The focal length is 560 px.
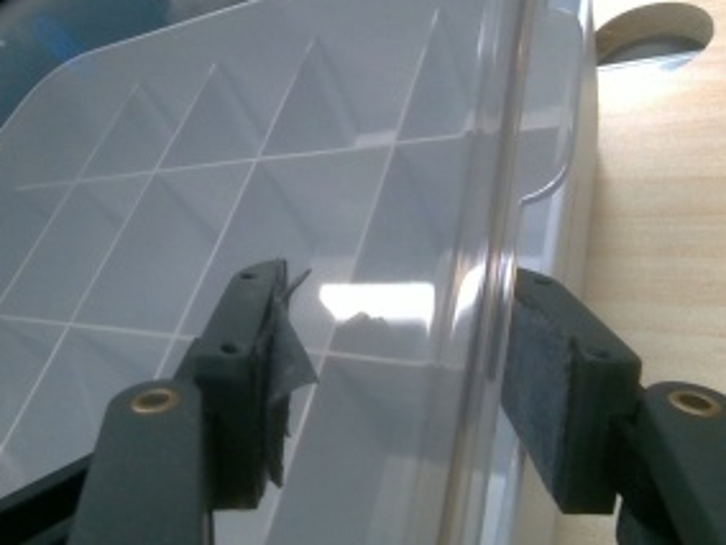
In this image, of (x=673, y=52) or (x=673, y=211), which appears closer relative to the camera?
(x=673, y=211)

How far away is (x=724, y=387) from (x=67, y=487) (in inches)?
7.12

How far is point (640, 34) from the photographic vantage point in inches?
11.35

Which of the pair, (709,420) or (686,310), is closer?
(709,420)

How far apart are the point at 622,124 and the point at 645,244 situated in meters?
0.06

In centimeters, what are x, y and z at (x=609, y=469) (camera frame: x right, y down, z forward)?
(3.3, 2.7, 7.6)

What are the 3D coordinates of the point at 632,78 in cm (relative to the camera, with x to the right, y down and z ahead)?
(12.2, -8.8, 25.5)

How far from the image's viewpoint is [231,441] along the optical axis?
0.08 meters

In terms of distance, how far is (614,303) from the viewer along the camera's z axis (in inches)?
7.87

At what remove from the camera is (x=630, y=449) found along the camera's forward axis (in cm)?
7.2

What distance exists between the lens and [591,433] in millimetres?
76

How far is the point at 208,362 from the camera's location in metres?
0.07

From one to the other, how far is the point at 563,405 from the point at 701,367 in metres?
0.13

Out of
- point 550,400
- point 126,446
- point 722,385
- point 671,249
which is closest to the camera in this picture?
point 126,446

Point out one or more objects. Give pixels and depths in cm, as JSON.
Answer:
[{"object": "round cut-out", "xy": [653, 24], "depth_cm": 28.3}]

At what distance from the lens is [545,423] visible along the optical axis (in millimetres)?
82

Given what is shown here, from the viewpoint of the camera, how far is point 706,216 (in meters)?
0.20

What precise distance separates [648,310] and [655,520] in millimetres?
143
